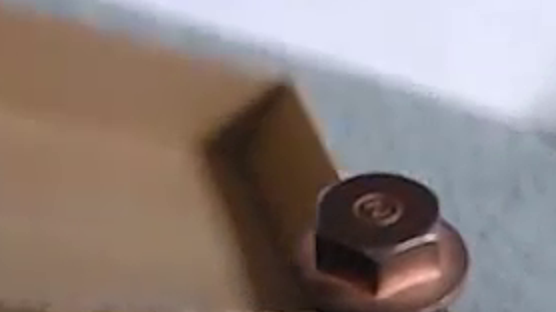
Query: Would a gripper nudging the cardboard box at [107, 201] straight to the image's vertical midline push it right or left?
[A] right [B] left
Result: A
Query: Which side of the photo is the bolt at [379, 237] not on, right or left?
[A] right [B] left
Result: B
